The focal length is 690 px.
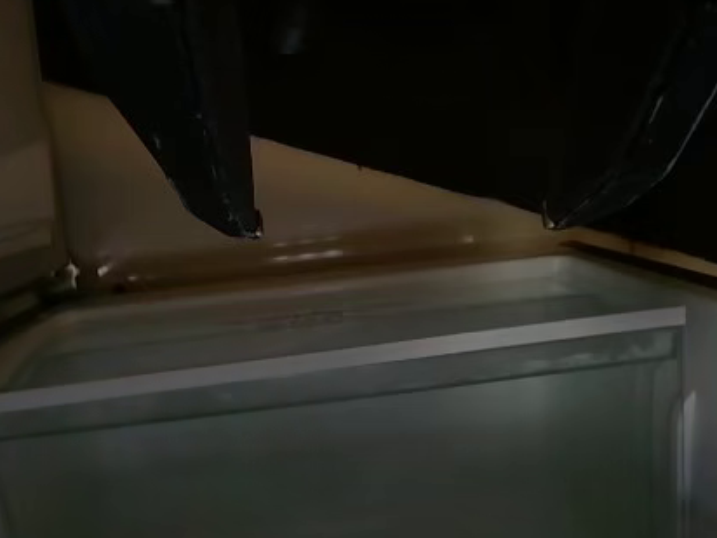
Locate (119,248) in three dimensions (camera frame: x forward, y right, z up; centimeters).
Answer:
(68.5, -23.9, 2.0)

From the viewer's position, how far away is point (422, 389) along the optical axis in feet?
1.423

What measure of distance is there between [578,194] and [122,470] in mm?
389

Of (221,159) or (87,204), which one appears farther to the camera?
(87,204)

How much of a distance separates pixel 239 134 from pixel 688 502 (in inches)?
17.30

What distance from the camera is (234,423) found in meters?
0.424

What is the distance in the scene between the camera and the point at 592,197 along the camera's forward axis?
0.328ft

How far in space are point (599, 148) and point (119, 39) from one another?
5.8 cm

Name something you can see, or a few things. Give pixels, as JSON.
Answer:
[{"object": "lit crisper drawer", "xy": [324, 497]}]

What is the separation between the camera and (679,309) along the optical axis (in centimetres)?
42.7

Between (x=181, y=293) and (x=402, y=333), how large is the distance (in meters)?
0.270

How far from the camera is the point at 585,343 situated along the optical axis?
434mm

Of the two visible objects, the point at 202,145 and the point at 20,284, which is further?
the point at 20,284

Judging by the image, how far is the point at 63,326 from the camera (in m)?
0.587

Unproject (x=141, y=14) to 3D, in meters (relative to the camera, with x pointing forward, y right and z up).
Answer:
(0.067, -0.021, 0.024)

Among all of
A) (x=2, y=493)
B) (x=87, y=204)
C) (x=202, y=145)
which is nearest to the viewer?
(x=202, y=145)

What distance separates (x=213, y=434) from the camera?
0.423m

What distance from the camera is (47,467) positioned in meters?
0.412
